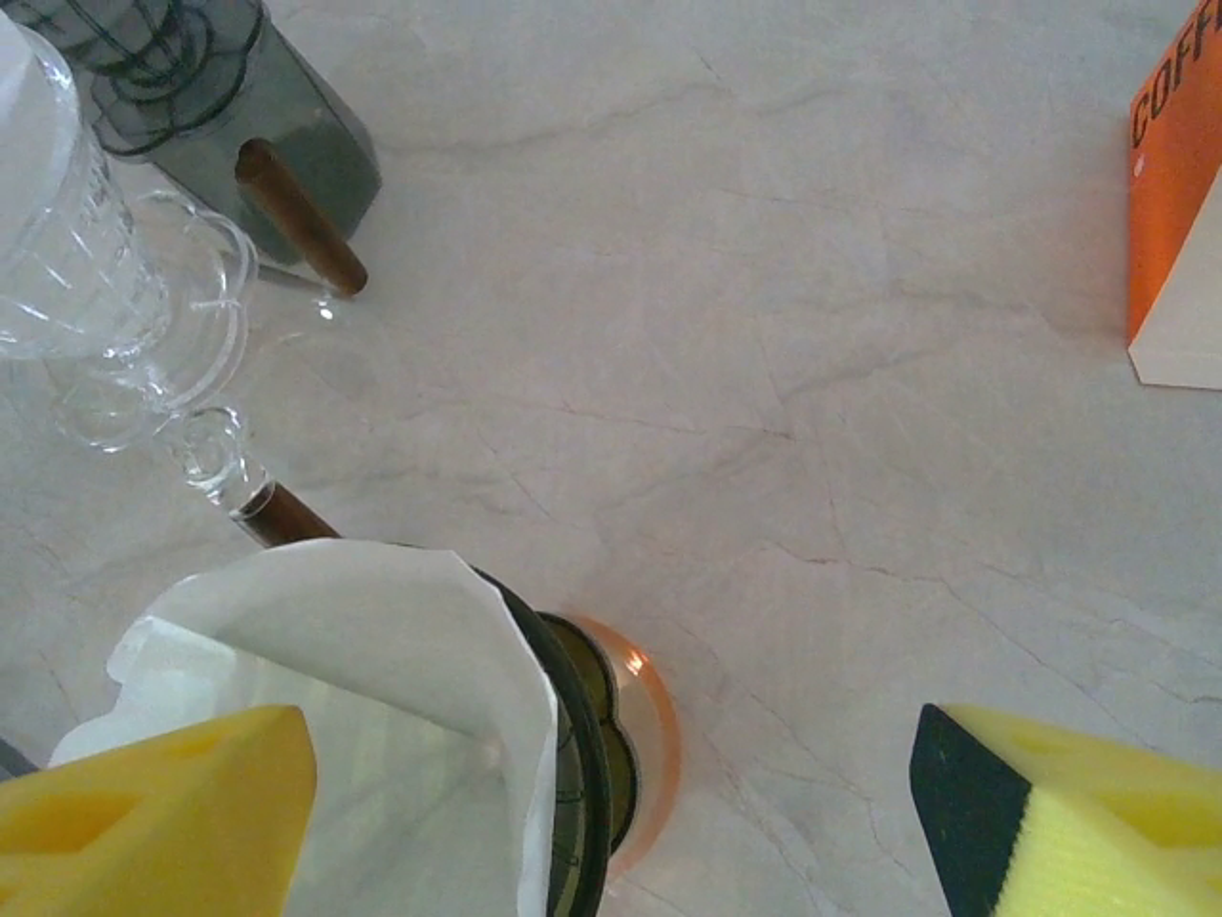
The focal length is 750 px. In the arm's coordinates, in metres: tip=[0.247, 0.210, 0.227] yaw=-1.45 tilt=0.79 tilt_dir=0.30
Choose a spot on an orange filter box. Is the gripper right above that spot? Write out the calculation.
Orange filter box: at (1175, 191)
Where the gripper would land: (710, 718)
Error right in the image: about 0.178 m
Error up in the image: about 0.177 m
Image right, in the arm's axes = (cos(yaw), sin(yaw)) = (cos(-1.45), sin(-1.45)) = (0.121, -0.993)
Image up, in the arm's axes = (-sin(yaw), cos(yaw)) = (0.993, 0.121)
Move = error right * image right + error up * image up = 0.178 * (0.121, -0.993) + 0.177 * (0.993, 0.121) = (0.197, -0.155) m
Goal = tip + move = (0.247, 0.210) + (0.197, -0.155) = (0.444, 0.055) m
Length of the move = sqrt(0.197^2 + (-0.155)^2) = 0.251 m
Lined up (within 0.02 m)? 0.251 >= 0.02, so no
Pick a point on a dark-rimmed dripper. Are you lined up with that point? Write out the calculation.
Dark-rimmed dripper: at (596, 765)
Where the gripper would land: (710, 718)
Error right in the image: about -0.013 m
Error up in the image: about -0.006 m
Image right, in the arm's axes = (cos(yaw), sin(yaw)) = (cos(-1.45), sin(-1.45)) = (0.121, -0.993)
Image up, in the arm's axes = (-sin(yaw), cos(yaw)) = (0.993, 0.121)
Move = error right * image right + error up * image up = -0.013 * (0.121, -0.993) + (-0.006) * (0.993, 0.121) = (-0.008, 0.012) m
Goal = tip + move = (0.247, 0.210) + (-0.008, 0.012) = (0.239, 0.222) m
Length of the move = sqrt((-0.008)^2 + 0.012^2) = 0.014 m
Lined up (within 0.02 m)? 0.014 < 0.02, so yes
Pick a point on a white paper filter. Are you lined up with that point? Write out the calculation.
White paper filter: at (325, 698)
Where the gripper would land: (710, 718)
Error right in the image: about -0.082 m
Error up in the image: about 0.007 m
Image right, in the arm's axes = (cos(yaw), sin(yaw)) = (cos(-1.45), sin(-1.45)) = (0.121, -0.993)
Image up, in the arm's axes = (-sin(yaw), cos(yaw)) = (0.993, 0.121)
Move = error right * image right + error up * image up = -0.082 * (0.121, -0.993) + 0.007 * (0.993, 0.121) = (-0.003, 0.082) m
Goal = tip + move = (0.247, 0.210) + (-0.003, 0.082) = (0.244, 0.292) m
Length of the move = sqrt((-0.003)^2 + 0.082^2) = 0.082 m
Lined up (within 0.02 m)? 0.082 >= 0.02, so no
